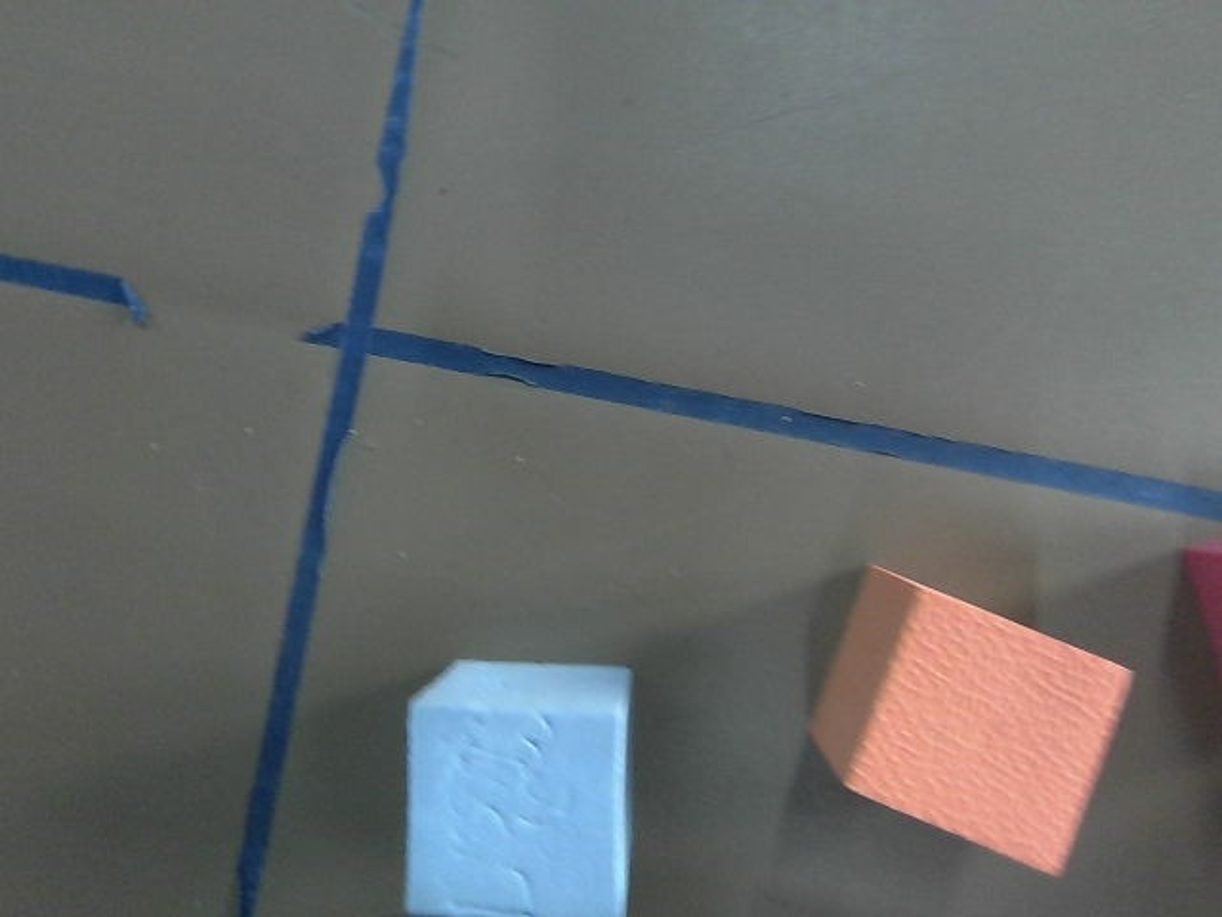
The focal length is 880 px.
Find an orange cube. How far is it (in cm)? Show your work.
Position in the image: (961, 717)
Endpoints: (924, 820), (1007, 619)
Apparent size = √((1007 - 924)² + (820 - 619)²) = 217 px
Real size ≈ 5.9 cm
Distance = focal length × real size / apparent size = 880 × 5.9 / 217 = 23.9 cm
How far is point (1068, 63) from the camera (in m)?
0.30
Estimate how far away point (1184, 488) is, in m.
0.29
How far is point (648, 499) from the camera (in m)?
0.30
